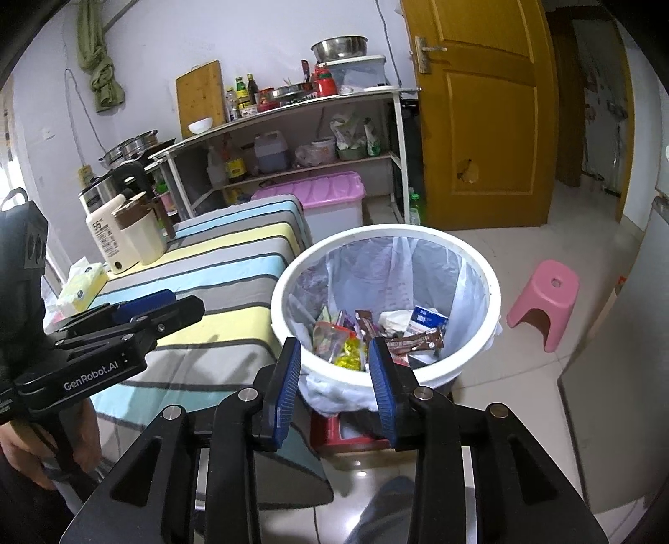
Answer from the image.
- Euclidean the spot at pixel column 308, row 234–the pink stool at pixel column 548, row 297: 0.730 metres
- the pink stool at pixel column 548, row 297 distance from viewpoint: 0.580 metres
- distance the spot at pixel column 294, row 115 to the spot at pixel column 407, row 442: 1.478 metres
- camera depth of the spot at pixel column 362, row 163: 1.331 metres
- closer to viewer the spot at pixel column 294, row 115 vs the spot at pixel column 407, row 442: The spot at pixel column 407, row 442
- sensor-to-spot at pixel column 240, row 214 distance: 0.512 metres
